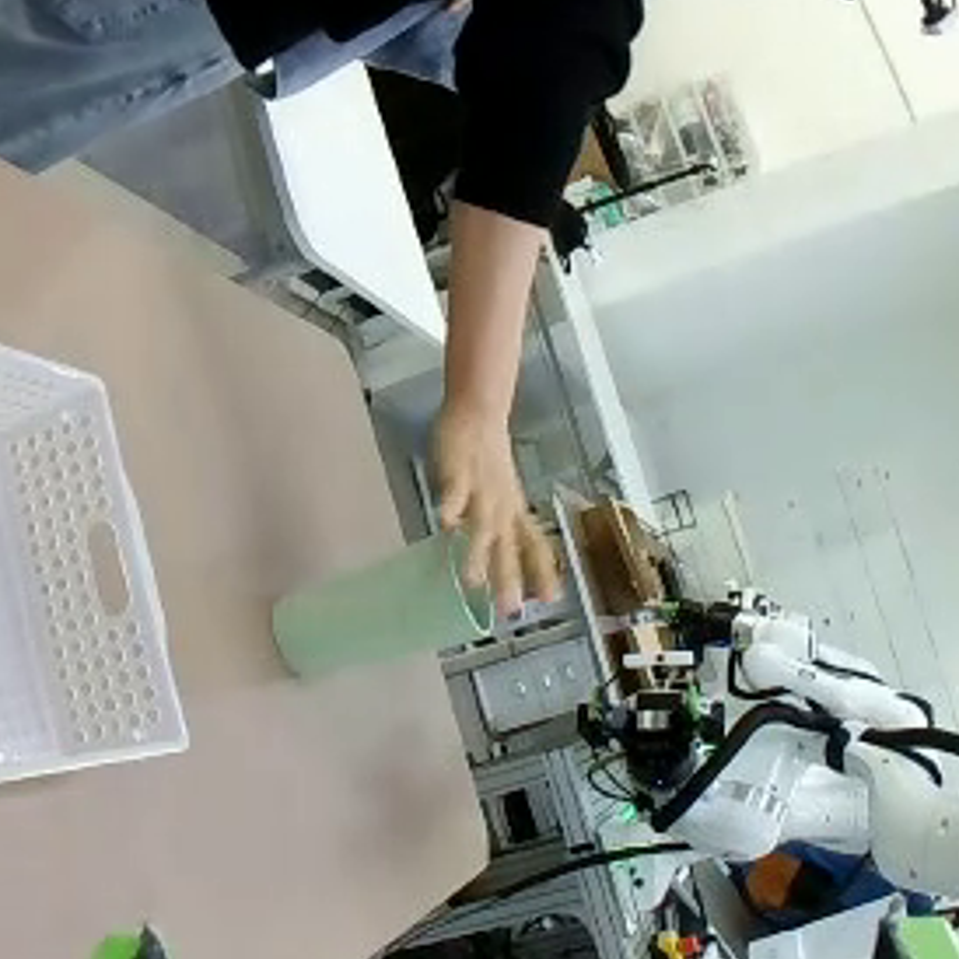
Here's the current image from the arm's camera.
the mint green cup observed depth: 945 mm.
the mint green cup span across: 69 mm.
